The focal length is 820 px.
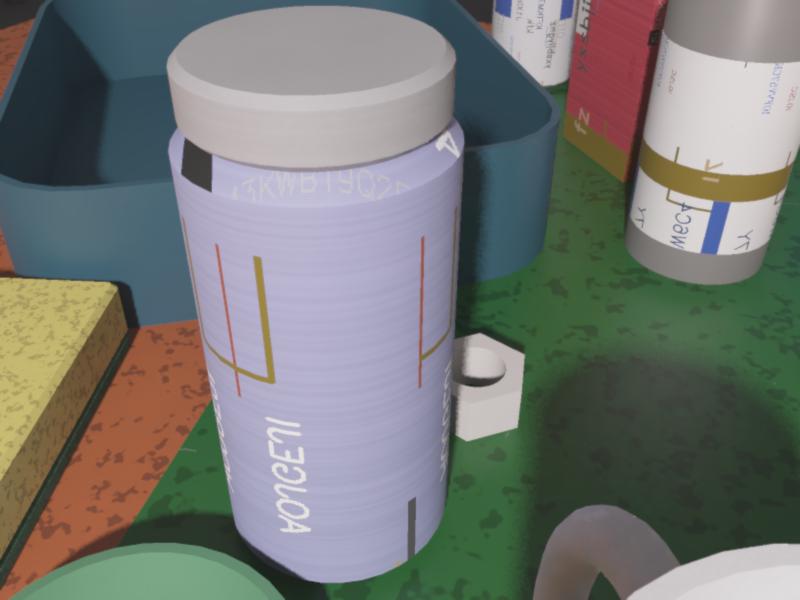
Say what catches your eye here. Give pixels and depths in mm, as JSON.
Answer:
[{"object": "jar", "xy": [324, 274], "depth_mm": 161}]

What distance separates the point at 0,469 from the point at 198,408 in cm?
7.2

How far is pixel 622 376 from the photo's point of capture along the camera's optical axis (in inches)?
11.69

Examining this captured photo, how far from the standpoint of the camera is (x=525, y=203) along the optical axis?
1.097 ft

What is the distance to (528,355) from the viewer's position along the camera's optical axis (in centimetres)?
30.7

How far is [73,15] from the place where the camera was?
1.603 feet

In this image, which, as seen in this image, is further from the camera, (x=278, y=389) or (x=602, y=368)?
(x=602, y=368)

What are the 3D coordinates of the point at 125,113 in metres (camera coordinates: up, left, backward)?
(0.110, 0.162, -0.483)

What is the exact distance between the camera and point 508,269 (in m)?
0.35

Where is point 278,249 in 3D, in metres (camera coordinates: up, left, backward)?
(0.010, 0.024, -0.159)

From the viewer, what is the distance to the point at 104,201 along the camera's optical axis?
0.942 ft

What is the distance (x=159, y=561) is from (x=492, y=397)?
0.365 feet

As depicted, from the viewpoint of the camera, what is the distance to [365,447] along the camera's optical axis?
0.19 metres

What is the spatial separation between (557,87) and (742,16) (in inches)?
9.63

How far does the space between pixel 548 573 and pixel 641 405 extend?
0.501ft

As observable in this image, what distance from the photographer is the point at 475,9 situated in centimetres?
307.6

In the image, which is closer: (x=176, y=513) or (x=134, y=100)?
(x=176, y=513)
